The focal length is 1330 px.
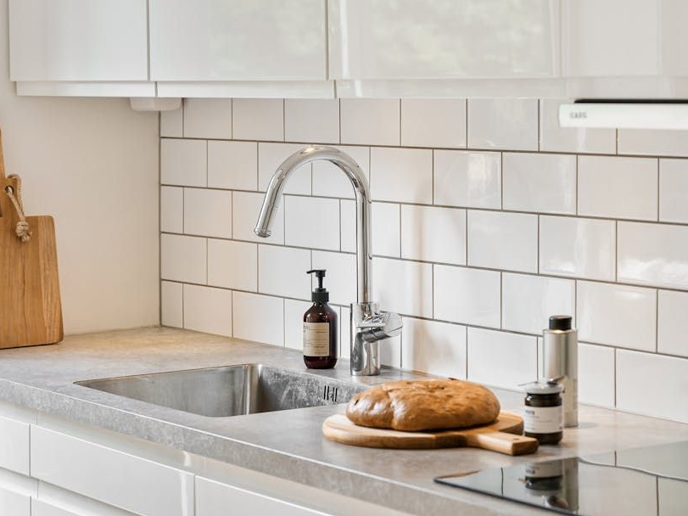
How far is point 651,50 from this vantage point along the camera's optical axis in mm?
1735

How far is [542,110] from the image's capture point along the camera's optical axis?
2326 millimetres

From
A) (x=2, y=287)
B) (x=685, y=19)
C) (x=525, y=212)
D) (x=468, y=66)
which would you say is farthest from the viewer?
(x=2, y=287)

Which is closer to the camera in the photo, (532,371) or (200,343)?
(532,371)

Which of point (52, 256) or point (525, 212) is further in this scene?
point (52, 256)

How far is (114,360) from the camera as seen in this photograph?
283 cm

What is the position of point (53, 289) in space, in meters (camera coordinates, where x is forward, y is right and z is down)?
(2.98, -0.65, 0.07)

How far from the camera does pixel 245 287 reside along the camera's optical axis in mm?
3068

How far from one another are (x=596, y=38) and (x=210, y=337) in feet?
5.07

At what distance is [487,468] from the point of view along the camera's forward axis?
185cm

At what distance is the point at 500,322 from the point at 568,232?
0.24 meters

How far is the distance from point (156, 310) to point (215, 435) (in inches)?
49.9

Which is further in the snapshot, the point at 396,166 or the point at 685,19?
the point at 396,166

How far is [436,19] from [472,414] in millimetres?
606

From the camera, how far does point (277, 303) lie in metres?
2.98

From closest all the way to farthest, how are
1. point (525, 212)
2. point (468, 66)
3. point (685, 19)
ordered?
point (685, 19)
point (468, 66)
point (525, 212)

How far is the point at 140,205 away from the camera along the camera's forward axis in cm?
327

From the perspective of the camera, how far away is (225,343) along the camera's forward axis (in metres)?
3.04

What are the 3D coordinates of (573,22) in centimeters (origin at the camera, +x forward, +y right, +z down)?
(184, 32, -33)

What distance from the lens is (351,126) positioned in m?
2.74

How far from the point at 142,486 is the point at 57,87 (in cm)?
106

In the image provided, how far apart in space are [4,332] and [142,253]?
47 centimetres

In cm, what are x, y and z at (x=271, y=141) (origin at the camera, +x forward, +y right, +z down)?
(295, -16, -26)
